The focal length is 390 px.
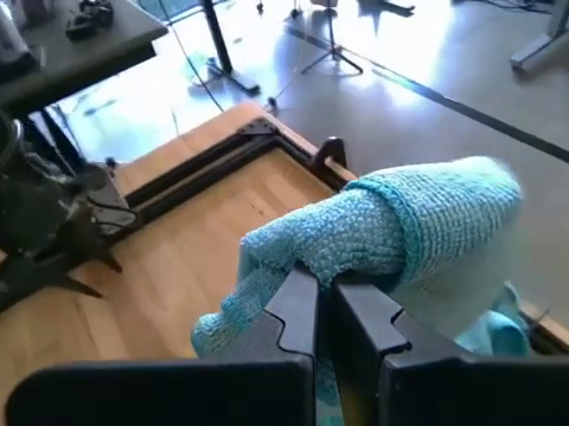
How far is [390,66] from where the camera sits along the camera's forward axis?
234.5cm

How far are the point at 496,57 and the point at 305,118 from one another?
1181 millimetres

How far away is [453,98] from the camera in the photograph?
6.641 feet

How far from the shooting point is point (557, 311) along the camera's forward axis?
1212 mm

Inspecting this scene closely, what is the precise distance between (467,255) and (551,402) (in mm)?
79

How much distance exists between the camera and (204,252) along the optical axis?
0.59 meters

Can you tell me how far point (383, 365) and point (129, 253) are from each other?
620 mm

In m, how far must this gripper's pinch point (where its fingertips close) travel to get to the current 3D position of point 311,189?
0.53

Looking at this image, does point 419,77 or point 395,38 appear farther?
point 395,38

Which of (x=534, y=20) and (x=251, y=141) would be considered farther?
(x=534, y=20)

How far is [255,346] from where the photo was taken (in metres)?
0.06

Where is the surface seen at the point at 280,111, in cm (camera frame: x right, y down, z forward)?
(-2.3, -58.9, 224.0)

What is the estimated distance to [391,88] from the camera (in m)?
2.19

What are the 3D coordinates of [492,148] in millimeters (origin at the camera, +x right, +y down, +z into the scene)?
(955, -296, 1743)

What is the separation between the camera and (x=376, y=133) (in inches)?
77.22

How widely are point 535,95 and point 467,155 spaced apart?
580mm

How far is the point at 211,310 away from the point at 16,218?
0.846ft

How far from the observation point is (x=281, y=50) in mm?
2695

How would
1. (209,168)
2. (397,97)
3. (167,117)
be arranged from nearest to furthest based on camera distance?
(209,168) < (397,97) < (167,117)

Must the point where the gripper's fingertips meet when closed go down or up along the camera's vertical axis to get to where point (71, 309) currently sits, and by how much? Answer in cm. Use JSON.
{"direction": "down", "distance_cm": 12.3}

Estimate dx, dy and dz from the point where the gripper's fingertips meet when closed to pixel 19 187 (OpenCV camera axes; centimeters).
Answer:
(-25.1, -4.2, 23.9)

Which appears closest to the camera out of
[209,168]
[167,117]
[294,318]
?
[294,318]

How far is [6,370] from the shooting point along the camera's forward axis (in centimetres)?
51.7

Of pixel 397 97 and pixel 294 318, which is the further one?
pixel 397 97

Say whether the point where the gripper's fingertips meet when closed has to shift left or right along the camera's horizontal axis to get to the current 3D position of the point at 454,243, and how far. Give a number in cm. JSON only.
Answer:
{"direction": "right", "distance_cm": 3.3}

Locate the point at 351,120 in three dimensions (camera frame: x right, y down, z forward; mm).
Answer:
(360, -500, 2064)

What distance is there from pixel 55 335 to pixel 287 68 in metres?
2.30
